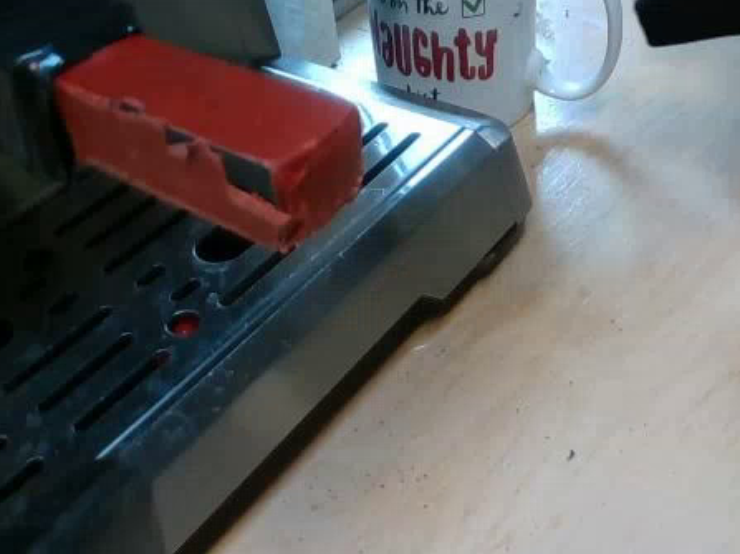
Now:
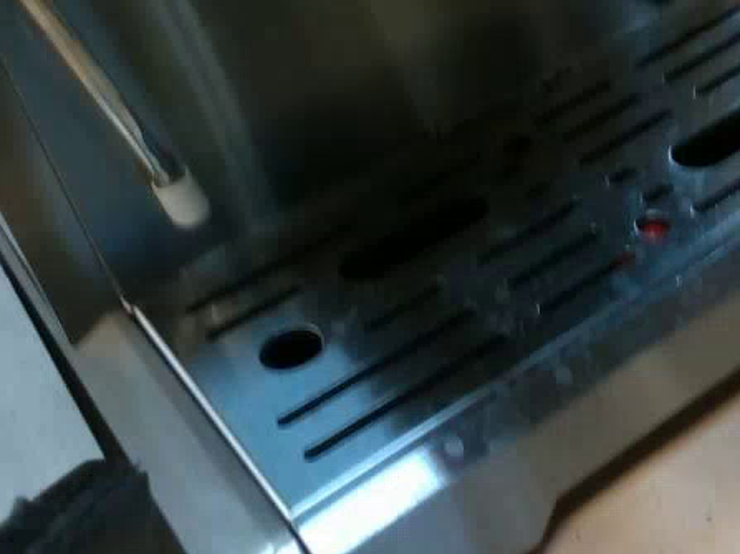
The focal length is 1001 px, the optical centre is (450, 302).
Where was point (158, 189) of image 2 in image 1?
out of view
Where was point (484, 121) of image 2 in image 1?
[0, 238]
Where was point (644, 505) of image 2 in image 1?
out of view
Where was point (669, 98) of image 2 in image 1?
hidden
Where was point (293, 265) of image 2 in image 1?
out of view
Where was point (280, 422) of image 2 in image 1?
out of view
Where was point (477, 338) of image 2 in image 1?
[12, 472]
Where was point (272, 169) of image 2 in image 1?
out of view
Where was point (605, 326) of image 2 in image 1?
[143, 433]
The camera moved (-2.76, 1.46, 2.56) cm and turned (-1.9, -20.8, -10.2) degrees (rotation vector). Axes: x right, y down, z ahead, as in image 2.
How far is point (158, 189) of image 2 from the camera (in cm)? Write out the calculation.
In image 1: out of view, so can't triangulate
Estimated depth ≈ 30.4 cm
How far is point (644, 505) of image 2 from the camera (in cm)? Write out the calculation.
In image 1: out of view, so can't triangulate
Estimated depth ≈ 30.1 cm
